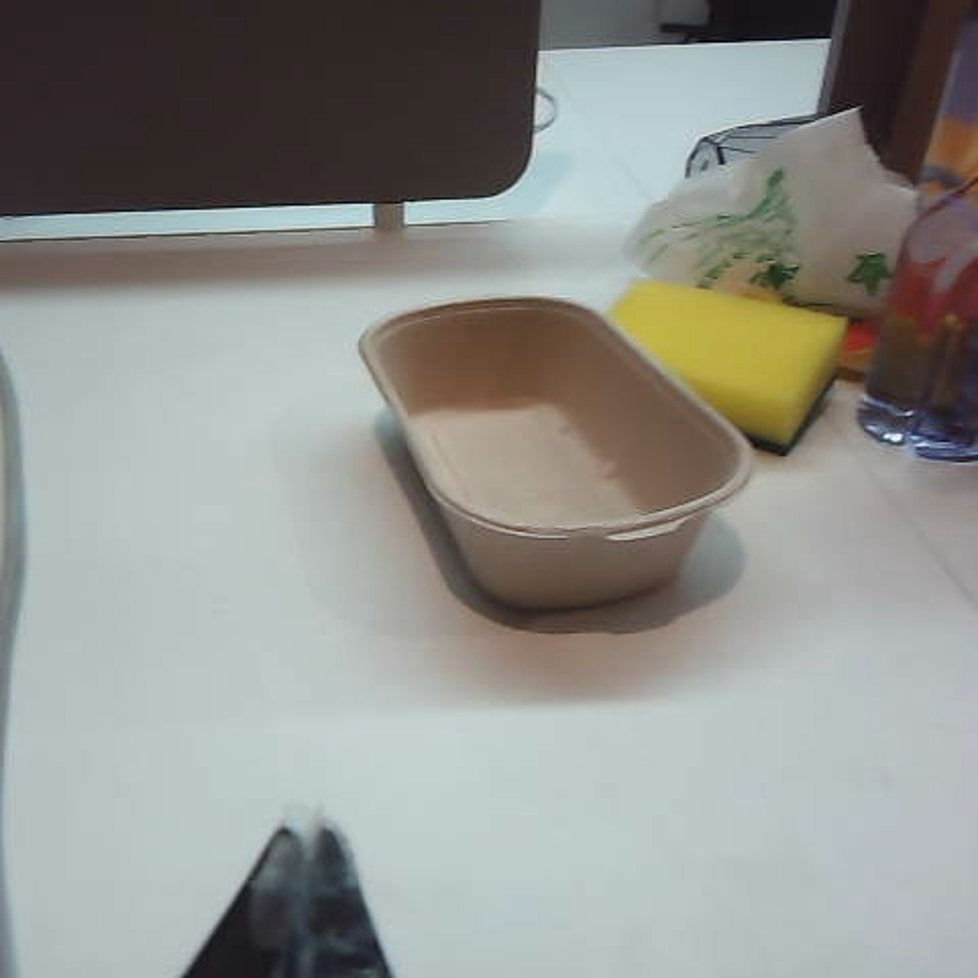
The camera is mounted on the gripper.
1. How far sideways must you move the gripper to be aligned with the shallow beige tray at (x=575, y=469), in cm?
8.5 cm right
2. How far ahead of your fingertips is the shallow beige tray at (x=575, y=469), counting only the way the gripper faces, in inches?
11.2 in
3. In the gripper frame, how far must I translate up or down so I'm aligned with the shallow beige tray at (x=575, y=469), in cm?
12.1 cm down
